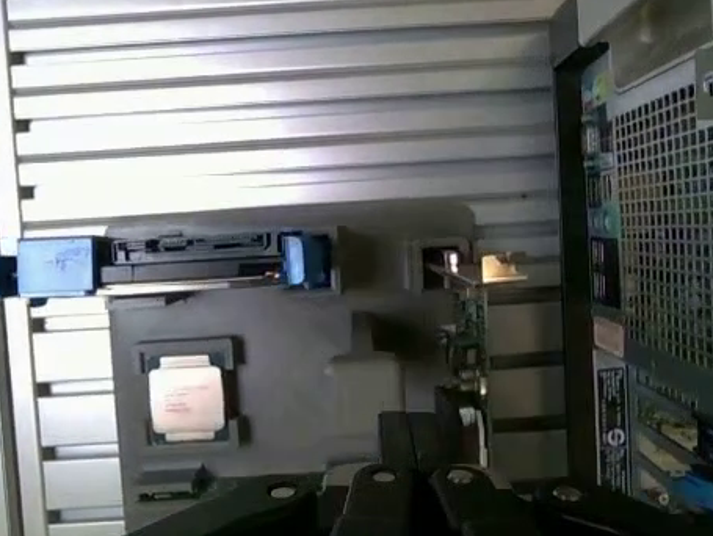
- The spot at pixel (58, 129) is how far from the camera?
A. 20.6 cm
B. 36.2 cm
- B. 36.2 cm
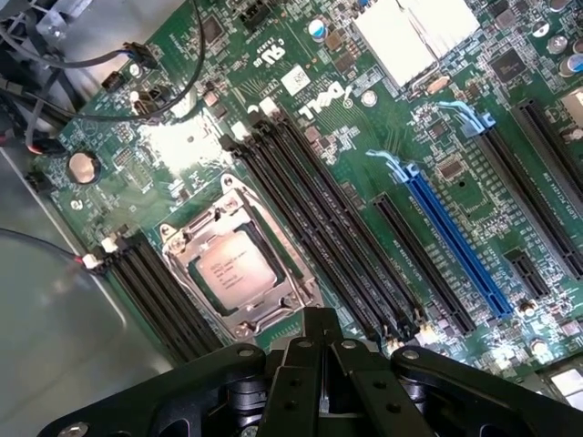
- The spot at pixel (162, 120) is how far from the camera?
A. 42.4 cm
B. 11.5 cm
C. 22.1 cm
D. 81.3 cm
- C. 22.1 cm
